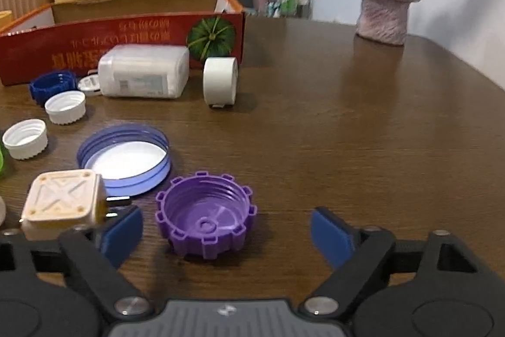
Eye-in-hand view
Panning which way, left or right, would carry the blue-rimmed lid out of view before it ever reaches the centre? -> right
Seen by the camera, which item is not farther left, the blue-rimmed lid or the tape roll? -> the tape roll
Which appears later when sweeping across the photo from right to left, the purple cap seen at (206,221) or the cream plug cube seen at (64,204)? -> the cream plug cube
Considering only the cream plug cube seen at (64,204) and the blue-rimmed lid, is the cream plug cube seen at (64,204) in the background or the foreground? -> the foreground
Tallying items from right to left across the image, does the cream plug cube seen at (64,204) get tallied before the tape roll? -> no
